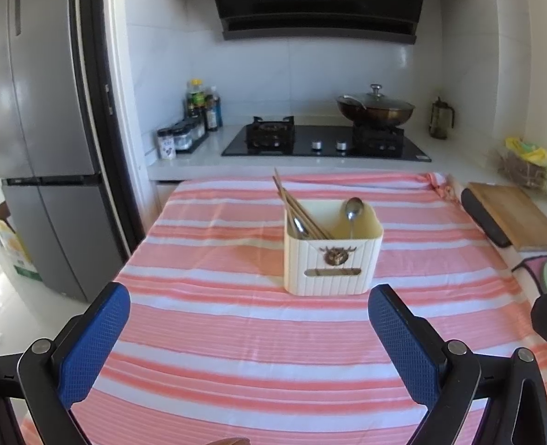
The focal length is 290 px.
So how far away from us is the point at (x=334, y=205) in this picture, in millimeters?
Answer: Approximately 533 millimeters.
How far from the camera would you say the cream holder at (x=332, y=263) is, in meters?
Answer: Somewhere near 0.448 meters.
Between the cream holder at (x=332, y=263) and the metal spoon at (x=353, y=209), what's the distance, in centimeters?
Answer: approx 13.1 centimeters
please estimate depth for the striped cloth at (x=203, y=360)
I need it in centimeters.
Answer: Maybe 37.9 centimeters.
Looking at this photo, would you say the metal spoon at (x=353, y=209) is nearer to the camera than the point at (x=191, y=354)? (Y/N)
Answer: N
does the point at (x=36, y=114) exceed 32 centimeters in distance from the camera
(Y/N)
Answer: Y
